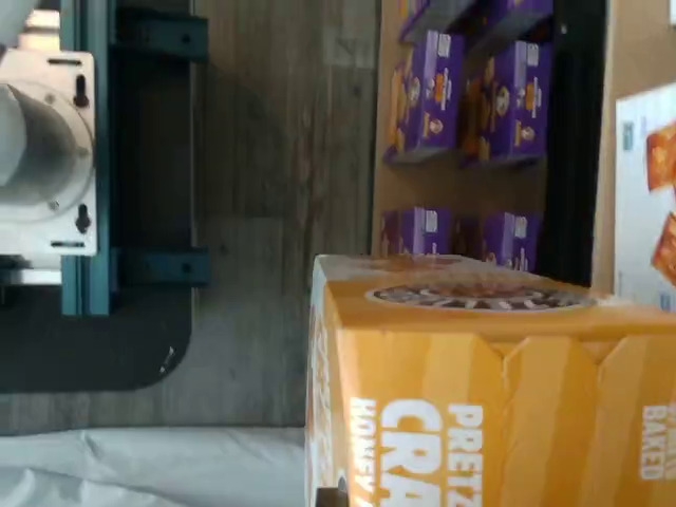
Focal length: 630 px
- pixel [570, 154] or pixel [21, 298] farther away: pixel [21, 298]
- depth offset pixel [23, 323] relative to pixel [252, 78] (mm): -353
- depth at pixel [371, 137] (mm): 1056
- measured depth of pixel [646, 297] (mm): 319
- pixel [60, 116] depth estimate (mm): 587
